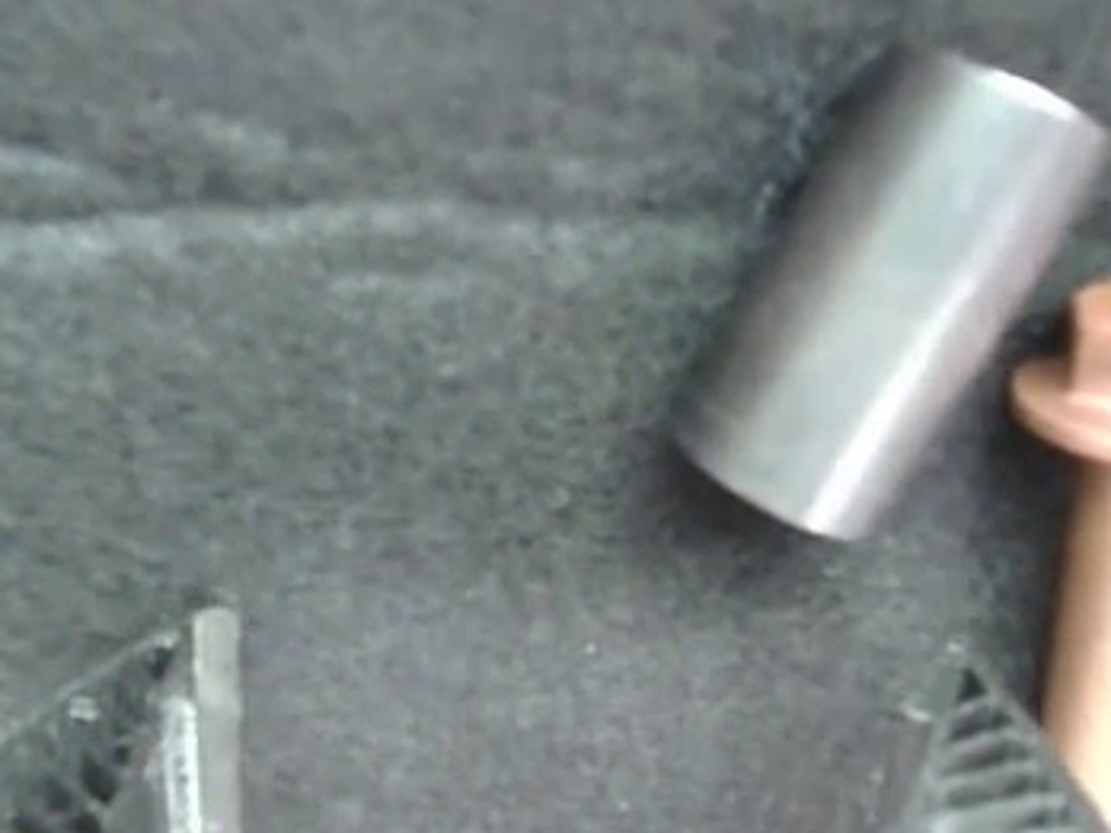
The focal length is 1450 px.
(1) So how long's the dark sleeve at [892, 295] in meters?
Solution: About 0.038 meters
(2) Tell me the width of the dark sleeve at [892, 295] in the real world. In meters, please.
Solution: About 0.019 meters
(3) Depth to the dark sleeve at [892, 295], please. In meters, please.
Solution: About 0.114 meters
